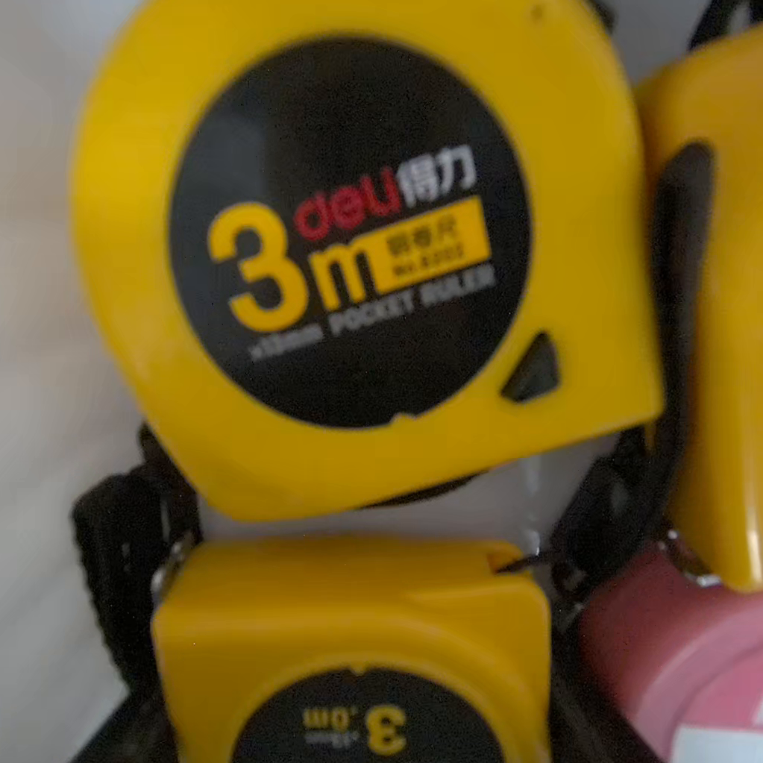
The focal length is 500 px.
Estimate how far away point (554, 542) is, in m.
0.086
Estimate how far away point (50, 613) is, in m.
0.100
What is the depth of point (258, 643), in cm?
6.8
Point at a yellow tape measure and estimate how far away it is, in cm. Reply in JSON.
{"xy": [350, 605], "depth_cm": 6.8}
